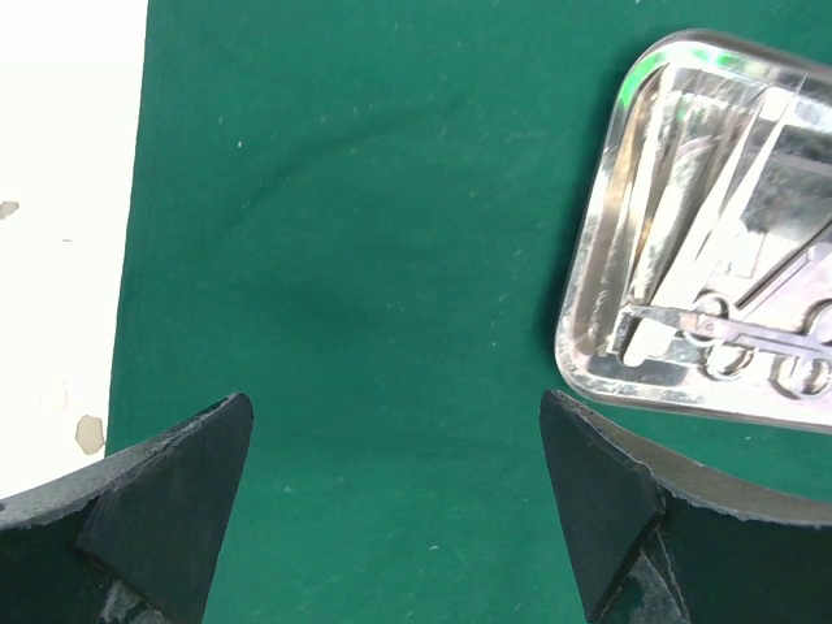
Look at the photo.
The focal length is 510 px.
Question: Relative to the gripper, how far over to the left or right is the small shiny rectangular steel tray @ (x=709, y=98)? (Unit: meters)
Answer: right: 0.134 meters

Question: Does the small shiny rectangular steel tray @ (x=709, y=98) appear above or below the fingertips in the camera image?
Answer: above

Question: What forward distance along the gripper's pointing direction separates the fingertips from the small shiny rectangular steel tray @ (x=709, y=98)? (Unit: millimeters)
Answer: 135 millimeters

